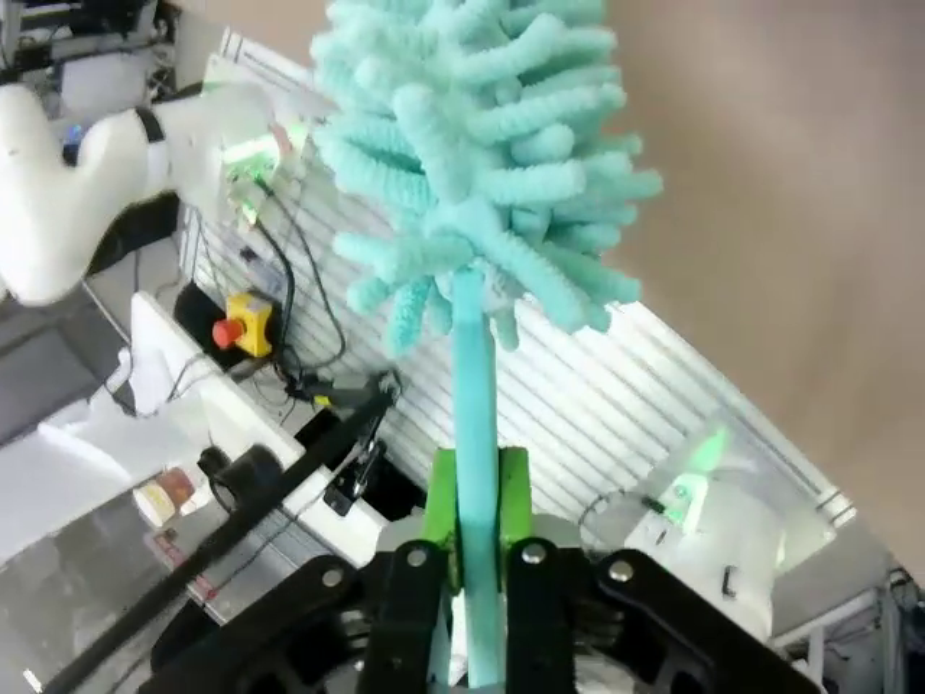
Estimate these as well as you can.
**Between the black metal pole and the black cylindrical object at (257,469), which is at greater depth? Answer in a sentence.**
Of the pair the black metal pole and the black cylindrical object at (257,469), the one farther out is the black cylindrical object.

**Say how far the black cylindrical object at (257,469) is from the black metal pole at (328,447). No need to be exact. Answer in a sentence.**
The distance from the black cylindrical object at (257,469) to the black metal pole at (328,447) is 0.34 m.

